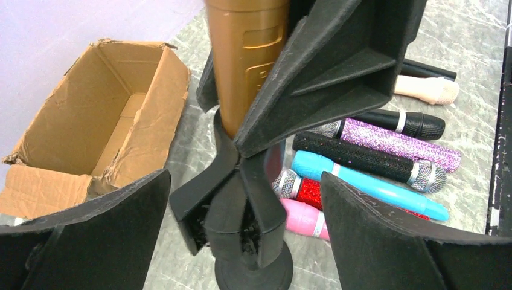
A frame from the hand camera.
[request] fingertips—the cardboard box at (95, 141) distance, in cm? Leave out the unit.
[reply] 42.4
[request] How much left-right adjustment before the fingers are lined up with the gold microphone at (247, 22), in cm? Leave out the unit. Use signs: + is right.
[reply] 0.3
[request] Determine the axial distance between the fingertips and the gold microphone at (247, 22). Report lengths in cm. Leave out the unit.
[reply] 2.3
